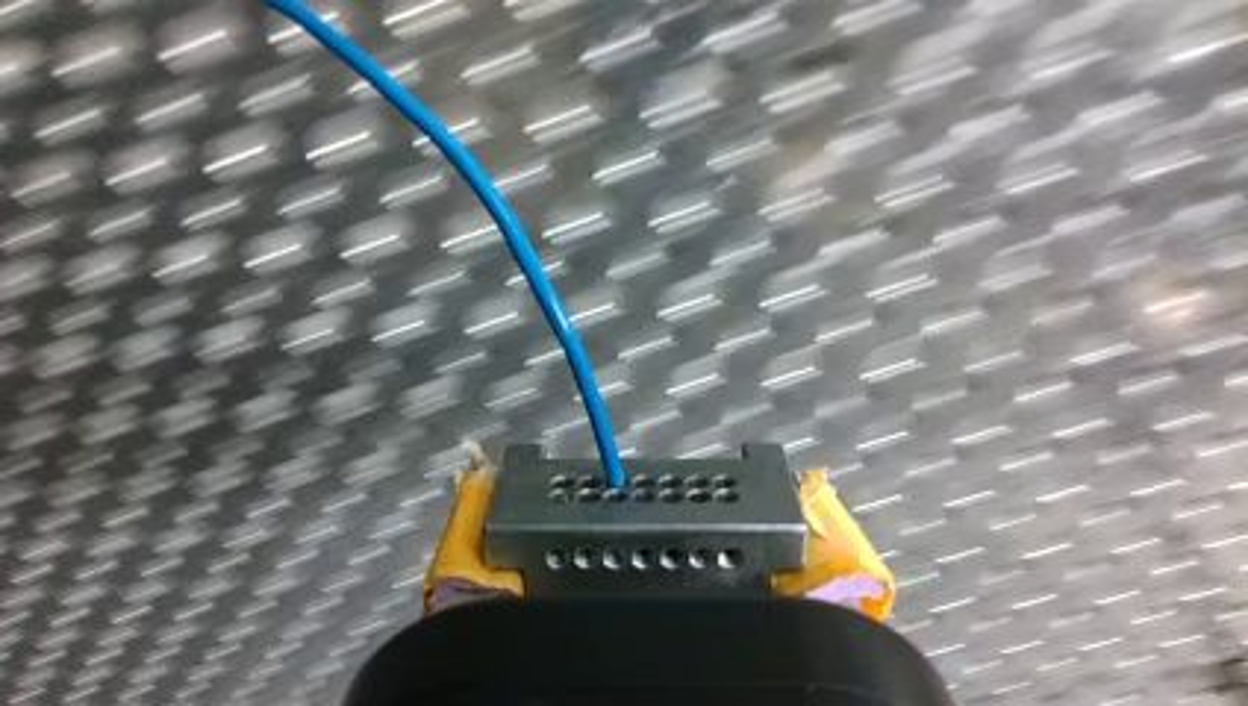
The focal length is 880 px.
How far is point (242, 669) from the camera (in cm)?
27.3
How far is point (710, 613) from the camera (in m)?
0.09
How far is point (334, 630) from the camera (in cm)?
25.7
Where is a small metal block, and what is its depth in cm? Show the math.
Location: (699, 530)
Edge pixels: (490, 520), (802, 520)
Apparent size = 802 - 490 = 312 px
Real size ≈ 4.3 cm
Distance from the camera = focal length * real size / apparent size = 880 * 4.3 / 312 = 12.1 cm
